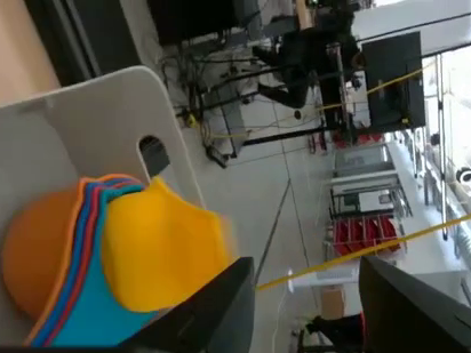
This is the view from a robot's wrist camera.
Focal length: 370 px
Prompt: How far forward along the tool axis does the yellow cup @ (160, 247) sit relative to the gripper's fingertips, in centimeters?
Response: 6.4 cm

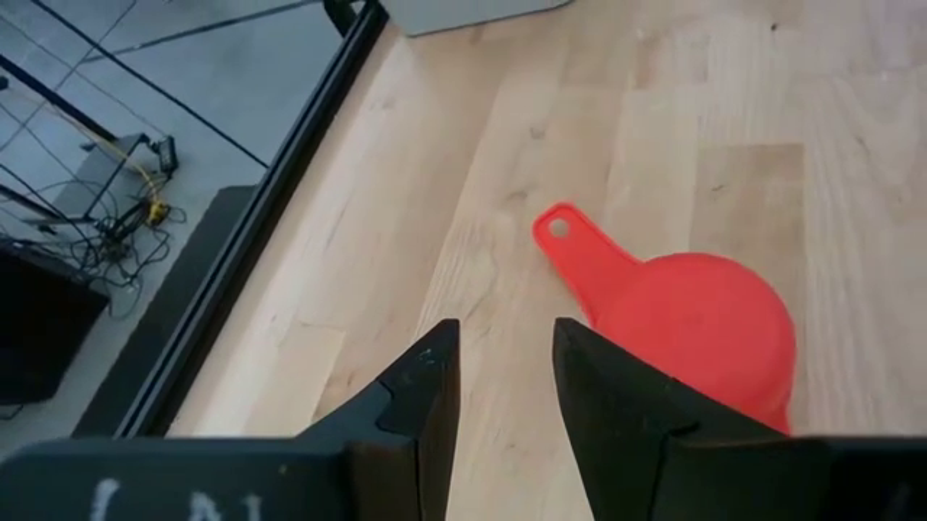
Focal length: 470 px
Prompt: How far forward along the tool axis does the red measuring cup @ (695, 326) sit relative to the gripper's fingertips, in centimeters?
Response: 5.4 cm

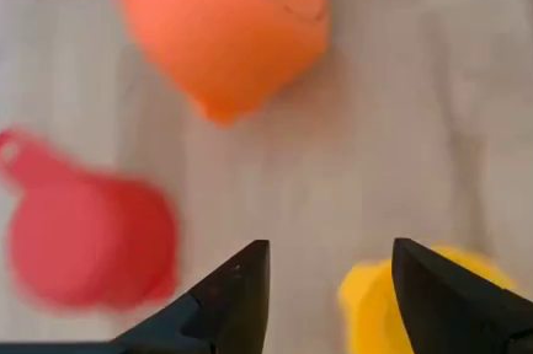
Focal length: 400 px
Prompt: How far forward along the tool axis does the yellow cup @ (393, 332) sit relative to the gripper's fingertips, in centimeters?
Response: 3.6 cm

